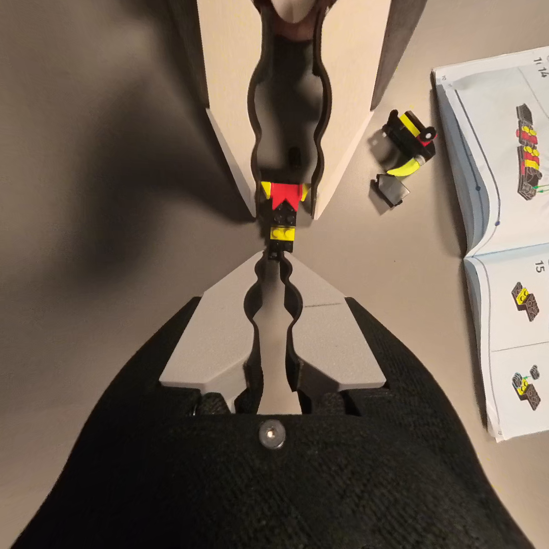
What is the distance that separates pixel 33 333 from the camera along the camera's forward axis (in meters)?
0.157

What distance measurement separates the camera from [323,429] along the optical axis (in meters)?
0.051

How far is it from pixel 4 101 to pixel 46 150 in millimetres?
40

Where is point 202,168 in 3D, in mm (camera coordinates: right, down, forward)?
(-49, -72, 157)

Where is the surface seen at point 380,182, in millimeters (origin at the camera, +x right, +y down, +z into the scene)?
(71, -61, 154)

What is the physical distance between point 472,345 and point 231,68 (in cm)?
22.5

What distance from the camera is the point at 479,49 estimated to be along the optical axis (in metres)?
0.159

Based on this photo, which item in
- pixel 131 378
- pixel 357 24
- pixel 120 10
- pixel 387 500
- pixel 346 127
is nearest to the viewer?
pixel 387 500

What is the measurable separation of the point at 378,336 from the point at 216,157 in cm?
14.9

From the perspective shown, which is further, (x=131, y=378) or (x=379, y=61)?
(x=379, y=61)

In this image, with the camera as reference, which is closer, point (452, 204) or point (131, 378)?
point (131, 378)

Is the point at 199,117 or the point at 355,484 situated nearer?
the point at 355,484

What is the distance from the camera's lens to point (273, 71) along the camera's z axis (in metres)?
0.156

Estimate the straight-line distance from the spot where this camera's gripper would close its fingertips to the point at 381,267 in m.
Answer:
0.077

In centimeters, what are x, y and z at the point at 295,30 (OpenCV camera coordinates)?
(1.2, -13.7, 12.9)

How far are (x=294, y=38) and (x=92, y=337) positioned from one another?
0.229 meters

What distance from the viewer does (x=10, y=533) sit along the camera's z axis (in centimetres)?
16.1

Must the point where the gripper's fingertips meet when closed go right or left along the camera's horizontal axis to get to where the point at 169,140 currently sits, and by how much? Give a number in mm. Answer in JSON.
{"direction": "left", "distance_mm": 71}

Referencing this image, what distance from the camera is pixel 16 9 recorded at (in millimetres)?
149

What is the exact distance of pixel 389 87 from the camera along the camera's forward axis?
0.520 ft

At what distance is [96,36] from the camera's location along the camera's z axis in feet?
0.497

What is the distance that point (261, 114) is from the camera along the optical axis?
0.157m

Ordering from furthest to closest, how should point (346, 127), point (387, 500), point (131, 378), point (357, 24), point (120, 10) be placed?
1. point (120, 10)
2. point (346, 127)
3. point (357, 24)
4. point (131, 378)
5. point (387, 500)

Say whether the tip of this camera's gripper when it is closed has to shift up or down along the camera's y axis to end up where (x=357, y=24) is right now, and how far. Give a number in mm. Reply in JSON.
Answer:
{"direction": "up", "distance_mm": 83}

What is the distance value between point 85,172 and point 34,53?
82 mm

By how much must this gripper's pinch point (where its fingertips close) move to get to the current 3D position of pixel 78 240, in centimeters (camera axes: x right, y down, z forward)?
(-13.2, -0.9, 0.3)

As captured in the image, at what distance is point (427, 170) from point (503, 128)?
4.6 cm
